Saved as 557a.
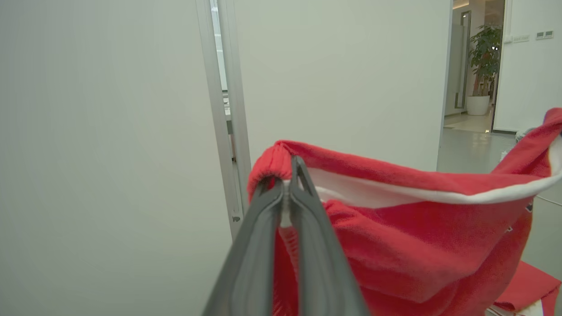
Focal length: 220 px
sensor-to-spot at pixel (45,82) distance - 38.0 cm
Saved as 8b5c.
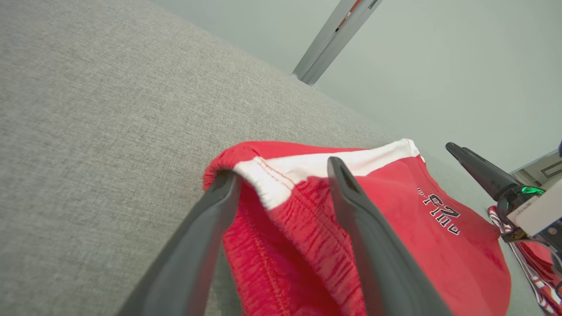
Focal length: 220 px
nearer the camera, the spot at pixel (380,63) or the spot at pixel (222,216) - The spot at pixel (222,216)
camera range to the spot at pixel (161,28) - 20.5 cm
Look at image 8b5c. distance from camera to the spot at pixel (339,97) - 65.9 cm
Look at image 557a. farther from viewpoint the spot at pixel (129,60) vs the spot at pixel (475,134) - The spot at pixel (475,134)
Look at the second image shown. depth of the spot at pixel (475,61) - 56.2 cm
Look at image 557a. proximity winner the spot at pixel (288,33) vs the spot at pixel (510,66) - The spot at pixel (288,33)
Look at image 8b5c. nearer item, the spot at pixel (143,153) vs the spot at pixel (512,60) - The spot at pixel (143,153)
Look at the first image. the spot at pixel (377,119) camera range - 82.4 cm
